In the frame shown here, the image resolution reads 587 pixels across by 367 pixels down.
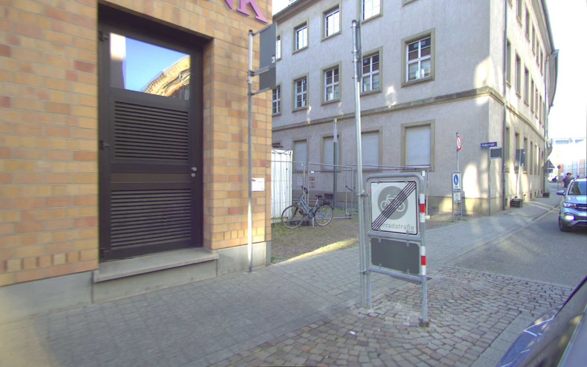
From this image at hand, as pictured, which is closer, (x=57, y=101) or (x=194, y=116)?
(x=57, y=101)

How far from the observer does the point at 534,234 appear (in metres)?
8.29

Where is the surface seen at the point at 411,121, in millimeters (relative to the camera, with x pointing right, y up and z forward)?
(6149, 2841, 15247)

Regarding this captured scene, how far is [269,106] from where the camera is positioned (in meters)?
5.35

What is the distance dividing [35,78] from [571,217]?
40.0ft

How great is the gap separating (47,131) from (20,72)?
0.61 m

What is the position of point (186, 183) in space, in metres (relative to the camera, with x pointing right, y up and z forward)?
(-1.61, -0.05, 4.73)

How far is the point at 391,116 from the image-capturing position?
16.1 metres

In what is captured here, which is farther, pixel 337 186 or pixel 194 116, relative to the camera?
pixel 337 186

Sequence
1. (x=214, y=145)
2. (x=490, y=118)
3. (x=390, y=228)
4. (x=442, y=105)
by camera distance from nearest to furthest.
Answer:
(x=214, y=145) → (x=390, y=228) → (x=490, y=118) → (x=442, y=105)

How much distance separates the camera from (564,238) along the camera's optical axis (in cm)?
769

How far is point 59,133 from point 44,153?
0.89 ft

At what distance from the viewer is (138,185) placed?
14.0ft

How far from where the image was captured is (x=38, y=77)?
3274mm

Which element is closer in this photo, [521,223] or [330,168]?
[521,223]

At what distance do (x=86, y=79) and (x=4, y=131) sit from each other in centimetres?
97

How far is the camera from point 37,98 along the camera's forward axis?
10.8ft

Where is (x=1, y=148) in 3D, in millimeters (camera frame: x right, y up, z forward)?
(-2934, 307, 3086)

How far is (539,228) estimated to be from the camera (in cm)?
935

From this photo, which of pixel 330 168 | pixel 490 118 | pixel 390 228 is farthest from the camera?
pixel 330 168

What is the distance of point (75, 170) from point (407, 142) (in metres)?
14.9

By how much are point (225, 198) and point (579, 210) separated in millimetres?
9761

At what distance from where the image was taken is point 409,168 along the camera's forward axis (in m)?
15.3
